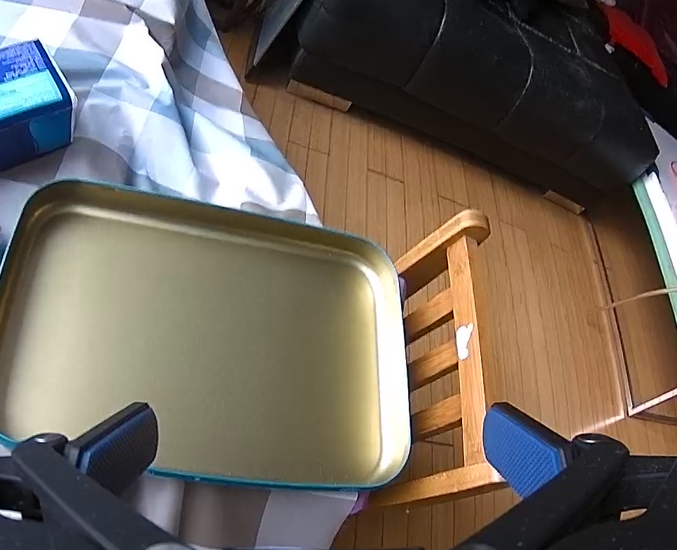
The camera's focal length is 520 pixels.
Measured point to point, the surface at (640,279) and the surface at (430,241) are 134.1 cm apart.
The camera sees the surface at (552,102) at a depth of 110.7 cm.
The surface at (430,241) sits 46.9 cm from the camera.
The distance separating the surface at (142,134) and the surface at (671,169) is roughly 151.6 cm.
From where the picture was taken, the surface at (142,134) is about 45.0 cm away.
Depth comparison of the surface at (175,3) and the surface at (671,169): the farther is the surface at (671,169).
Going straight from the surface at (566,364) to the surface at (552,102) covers 61.8 cm.
